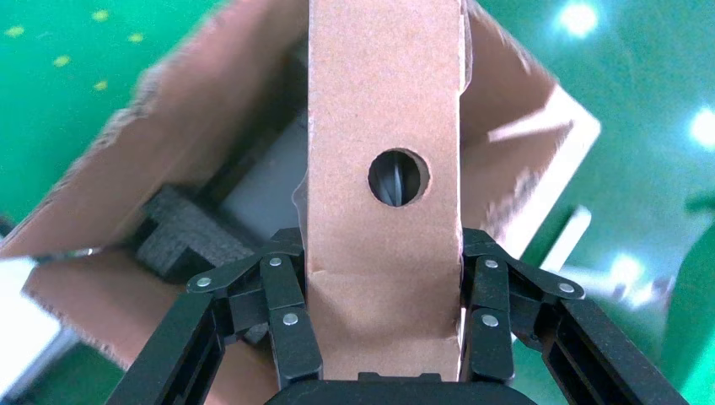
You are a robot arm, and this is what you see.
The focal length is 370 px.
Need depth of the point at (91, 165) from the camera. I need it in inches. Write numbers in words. Twelve inches
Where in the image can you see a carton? (194, 110)
